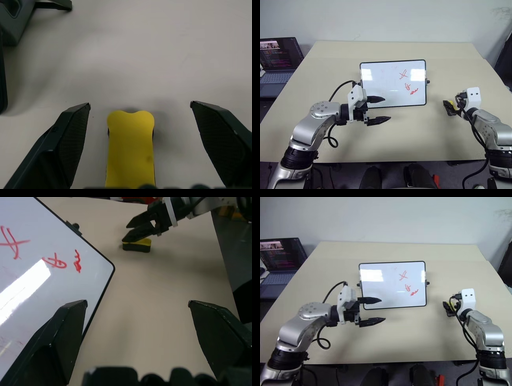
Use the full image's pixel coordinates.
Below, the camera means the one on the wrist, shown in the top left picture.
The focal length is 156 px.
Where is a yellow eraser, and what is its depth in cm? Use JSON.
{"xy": [130, 147], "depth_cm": 10.6}
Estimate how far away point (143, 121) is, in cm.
11.4
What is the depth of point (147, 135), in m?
0.11
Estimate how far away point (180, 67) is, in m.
0.16
